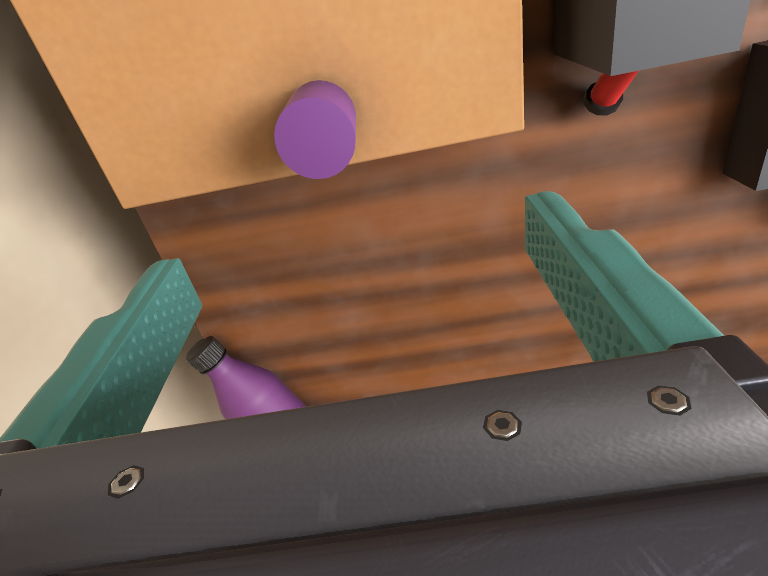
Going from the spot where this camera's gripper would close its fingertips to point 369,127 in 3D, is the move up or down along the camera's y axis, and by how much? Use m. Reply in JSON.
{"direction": "up", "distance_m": 0.092}

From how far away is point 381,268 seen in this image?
17.06 inches

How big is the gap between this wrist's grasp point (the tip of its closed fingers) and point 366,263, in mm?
278

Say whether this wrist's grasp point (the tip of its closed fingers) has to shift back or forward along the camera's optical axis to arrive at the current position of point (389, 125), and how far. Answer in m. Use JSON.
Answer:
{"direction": "forward", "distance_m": 0.146}

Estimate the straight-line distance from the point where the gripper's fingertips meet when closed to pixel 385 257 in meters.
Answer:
0.276

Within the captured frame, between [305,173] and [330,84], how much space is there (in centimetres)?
6.0

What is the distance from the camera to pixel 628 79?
0.301 metres

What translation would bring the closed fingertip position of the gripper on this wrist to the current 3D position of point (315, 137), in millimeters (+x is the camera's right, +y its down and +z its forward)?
(-27, -70, 98)

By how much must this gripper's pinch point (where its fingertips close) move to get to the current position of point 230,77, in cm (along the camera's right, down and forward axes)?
(-8.3, -11.6, 12.7)

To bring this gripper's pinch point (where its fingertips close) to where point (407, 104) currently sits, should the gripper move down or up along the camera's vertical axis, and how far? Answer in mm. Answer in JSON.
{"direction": "up", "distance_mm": 104}

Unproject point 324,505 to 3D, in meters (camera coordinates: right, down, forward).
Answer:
(-0.007, 0.025, 0.054)

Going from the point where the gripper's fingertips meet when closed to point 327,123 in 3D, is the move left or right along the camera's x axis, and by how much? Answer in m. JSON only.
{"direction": "left", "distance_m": 0.020}

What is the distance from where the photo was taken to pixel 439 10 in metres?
0.264

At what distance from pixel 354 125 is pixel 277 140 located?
43 mm

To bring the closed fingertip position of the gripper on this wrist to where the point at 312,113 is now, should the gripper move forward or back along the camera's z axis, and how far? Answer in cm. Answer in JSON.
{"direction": "forward", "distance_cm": 9.2}

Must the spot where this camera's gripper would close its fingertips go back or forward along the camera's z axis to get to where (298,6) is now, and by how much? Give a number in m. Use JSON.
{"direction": "forward", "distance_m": 0.108}

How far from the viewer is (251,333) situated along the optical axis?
1.542ft

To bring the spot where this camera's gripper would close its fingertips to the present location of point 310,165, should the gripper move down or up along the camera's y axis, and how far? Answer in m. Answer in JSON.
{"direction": "up", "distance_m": 0.057}

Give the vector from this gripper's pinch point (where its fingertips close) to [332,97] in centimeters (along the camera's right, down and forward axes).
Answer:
(-1.8, -9.2, 10.0)

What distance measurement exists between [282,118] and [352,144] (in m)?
0.039
